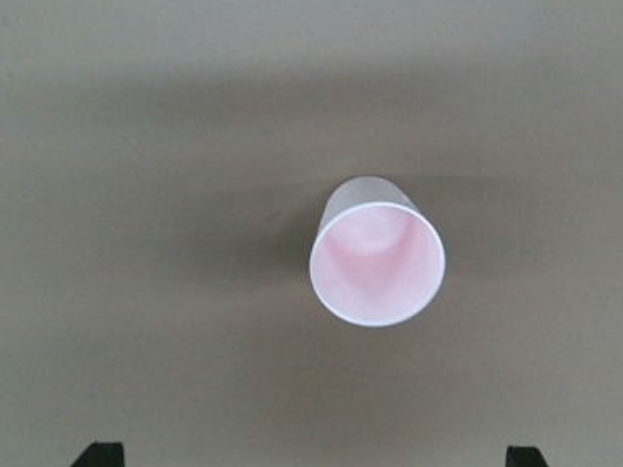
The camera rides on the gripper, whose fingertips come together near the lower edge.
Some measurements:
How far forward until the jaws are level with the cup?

around 27 centimetres

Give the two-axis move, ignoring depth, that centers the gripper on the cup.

right 2 centimetres and up 1 centimetre

